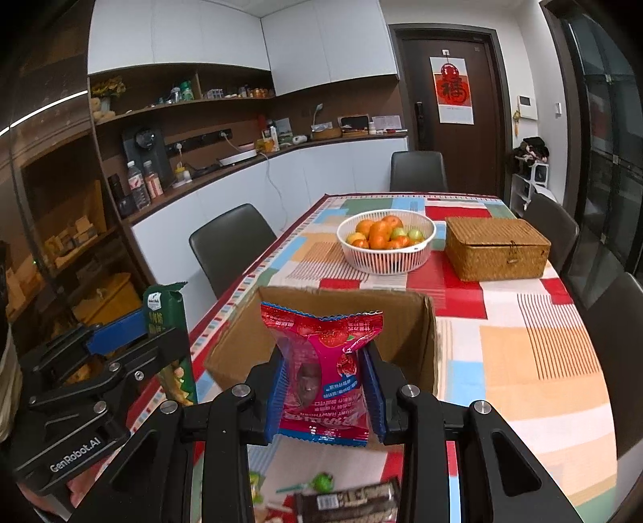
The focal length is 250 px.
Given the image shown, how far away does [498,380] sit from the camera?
287 millimetres

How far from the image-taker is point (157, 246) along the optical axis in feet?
2.85

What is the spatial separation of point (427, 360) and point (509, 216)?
0.84 metres

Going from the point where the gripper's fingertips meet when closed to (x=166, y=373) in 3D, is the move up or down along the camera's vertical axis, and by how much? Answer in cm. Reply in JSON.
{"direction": "down", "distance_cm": 2.1}

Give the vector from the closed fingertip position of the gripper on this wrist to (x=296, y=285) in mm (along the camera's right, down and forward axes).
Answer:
(-69, -17, 455)

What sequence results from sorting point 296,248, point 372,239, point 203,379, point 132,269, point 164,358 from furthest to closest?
point 132,269, point 296,248, point 372,239, point 203,379, point 164,358

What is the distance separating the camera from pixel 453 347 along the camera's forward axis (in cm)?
36.4

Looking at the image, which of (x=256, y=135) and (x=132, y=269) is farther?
(x=256, y=135)

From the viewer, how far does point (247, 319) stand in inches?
12.46

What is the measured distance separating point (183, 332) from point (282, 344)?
6.1 centimetres

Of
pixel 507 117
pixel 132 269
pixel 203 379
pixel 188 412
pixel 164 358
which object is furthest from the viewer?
pixel 507 117

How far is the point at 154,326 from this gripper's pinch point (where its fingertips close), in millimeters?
111

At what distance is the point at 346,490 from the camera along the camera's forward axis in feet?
0.69

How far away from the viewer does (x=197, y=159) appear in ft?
4.63

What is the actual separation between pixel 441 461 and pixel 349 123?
7.445ft

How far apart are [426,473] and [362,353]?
2.45 inches

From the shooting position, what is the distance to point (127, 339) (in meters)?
0.12

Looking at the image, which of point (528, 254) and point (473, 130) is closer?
point (528, 254)

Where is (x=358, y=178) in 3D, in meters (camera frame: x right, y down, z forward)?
(0.271, -0.805, 1.900)

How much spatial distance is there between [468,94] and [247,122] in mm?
2014

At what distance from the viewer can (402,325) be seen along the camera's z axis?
0.30 m

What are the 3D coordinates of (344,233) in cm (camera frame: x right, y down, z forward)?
(5.3, -12.0, 66.5)

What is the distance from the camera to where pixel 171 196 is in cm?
90.2

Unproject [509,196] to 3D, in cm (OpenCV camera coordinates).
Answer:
(169.8, -74.0, 173.1)

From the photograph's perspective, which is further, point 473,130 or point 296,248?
point 473,130

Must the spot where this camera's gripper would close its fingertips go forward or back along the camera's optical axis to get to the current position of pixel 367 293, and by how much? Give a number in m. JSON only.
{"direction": "forward", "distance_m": 0.165}

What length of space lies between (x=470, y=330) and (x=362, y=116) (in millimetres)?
2032
